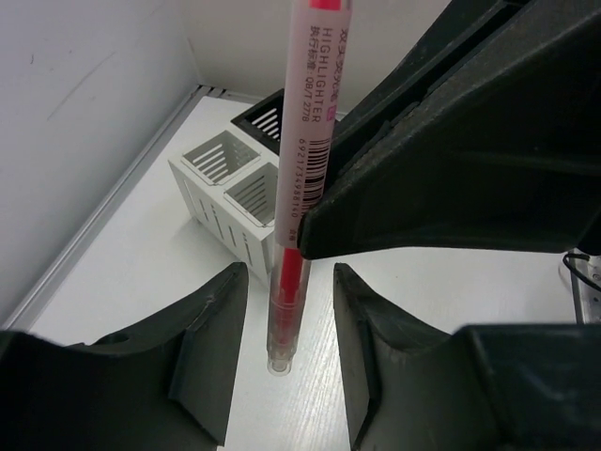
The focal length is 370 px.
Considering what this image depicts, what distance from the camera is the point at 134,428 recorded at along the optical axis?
58 mm

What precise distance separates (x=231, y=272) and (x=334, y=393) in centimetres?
35.5

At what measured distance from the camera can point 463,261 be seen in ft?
1.740

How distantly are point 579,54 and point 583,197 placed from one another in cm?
4.0

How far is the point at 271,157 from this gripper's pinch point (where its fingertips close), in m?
0.349

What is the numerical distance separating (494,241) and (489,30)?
1.91 inches

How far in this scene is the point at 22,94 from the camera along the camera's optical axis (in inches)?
18.78

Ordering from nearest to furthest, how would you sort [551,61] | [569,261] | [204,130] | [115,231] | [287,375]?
[551,61], [287,375], [569,261], [115,231], [204,130]

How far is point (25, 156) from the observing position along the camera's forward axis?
1.637 feet

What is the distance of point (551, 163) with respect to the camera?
3.27 inches

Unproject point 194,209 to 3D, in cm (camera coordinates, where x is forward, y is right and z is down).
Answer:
(53.7, -15.8, -3.0)

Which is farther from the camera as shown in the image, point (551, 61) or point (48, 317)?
point (48, 317)

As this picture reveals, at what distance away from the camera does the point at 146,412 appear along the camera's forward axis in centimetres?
6.0

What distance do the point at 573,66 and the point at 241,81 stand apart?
32.19 inches

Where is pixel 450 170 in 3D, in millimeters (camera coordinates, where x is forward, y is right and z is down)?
(80, 32, -13)

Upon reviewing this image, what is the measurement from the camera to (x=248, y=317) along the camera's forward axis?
0.488 metres

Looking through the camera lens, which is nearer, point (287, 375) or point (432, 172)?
point (432, 172)

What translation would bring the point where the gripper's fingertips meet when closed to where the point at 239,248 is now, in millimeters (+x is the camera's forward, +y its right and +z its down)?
(335, -77, 8)

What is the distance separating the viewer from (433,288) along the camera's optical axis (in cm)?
50.7

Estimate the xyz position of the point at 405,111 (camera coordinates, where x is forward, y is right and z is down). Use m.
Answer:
(0.076, 0.021, -0.025)

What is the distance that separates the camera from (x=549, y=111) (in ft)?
0.257

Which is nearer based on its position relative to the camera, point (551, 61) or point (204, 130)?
point (551, 61)

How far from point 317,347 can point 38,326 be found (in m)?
0.373

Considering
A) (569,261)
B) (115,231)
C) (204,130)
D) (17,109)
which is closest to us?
(17,109)

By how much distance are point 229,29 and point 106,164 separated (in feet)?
1.163

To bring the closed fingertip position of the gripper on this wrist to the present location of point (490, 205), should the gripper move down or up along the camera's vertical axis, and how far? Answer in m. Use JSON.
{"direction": "up", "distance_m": 0.023}

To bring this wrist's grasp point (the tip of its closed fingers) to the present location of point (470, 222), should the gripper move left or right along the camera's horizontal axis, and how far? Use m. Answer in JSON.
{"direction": "right", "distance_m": 0.048}
